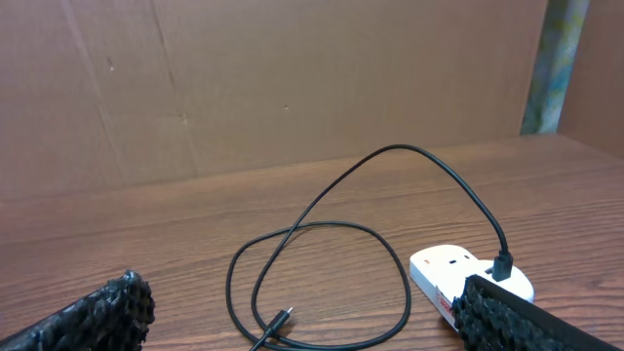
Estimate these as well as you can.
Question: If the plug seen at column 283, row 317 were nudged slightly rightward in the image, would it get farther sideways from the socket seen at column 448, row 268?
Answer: no

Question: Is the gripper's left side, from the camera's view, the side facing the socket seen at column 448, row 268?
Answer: no

